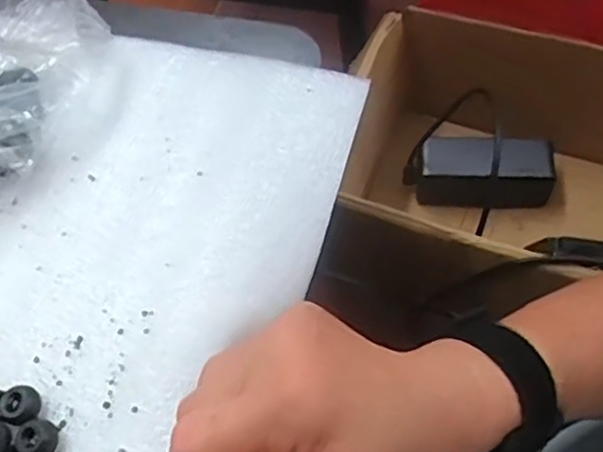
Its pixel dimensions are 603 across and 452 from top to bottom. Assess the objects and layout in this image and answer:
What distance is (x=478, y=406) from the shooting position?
0.291 metres

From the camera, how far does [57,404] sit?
32.1 cm

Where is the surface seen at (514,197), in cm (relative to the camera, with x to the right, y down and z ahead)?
(20.8, -2.8, 66.8)

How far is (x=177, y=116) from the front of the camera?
38.2cm

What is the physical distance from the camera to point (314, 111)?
14.93 inches

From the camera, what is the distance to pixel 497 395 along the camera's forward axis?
29.5cm

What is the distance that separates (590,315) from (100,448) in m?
0.239

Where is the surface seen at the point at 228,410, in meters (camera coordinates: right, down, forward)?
(-0.027, 0.069, 0.259)

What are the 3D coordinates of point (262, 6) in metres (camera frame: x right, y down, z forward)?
(-0.044, -0.246, 0.768)

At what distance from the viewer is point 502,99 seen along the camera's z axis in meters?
0.679

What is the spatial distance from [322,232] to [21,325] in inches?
6.18

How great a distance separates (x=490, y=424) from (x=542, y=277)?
24.0 cm

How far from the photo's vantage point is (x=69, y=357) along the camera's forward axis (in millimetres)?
330

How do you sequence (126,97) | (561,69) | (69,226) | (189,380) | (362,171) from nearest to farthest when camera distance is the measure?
(189,380)
(69,226)
(126,97)
(561,69)
(362,171)

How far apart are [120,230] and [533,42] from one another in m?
0.424

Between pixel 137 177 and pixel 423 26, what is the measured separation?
38.4 centimetres

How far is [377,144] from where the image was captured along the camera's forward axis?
68.3cm

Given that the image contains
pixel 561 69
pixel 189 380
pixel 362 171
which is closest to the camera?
pixel 189 380

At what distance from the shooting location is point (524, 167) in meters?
0.652

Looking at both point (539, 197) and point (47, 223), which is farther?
point (539, 197)

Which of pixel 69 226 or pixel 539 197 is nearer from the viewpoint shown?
pixel 69 226

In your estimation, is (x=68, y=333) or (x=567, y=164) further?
(x=567, y=164)

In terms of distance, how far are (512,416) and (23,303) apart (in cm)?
24.0
